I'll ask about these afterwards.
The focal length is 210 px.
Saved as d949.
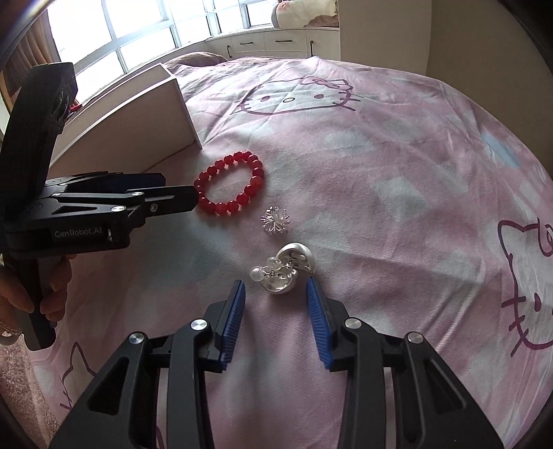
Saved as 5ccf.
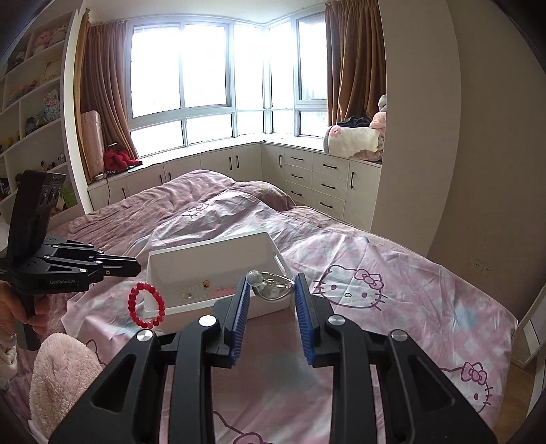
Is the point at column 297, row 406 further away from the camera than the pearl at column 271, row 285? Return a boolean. True
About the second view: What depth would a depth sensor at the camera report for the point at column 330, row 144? 146.3 cm.
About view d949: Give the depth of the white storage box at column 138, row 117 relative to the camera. 17.1 cm.
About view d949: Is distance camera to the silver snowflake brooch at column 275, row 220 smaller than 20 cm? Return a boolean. True
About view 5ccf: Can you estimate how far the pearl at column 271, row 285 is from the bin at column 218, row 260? 39.5 cm.
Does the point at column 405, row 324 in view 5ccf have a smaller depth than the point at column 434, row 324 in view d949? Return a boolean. False
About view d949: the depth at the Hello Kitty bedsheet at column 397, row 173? 14.3 cm.
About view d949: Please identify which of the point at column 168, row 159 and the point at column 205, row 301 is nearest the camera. The point at column 205, row 301.
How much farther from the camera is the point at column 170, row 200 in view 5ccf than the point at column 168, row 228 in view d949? 78.2 cm.
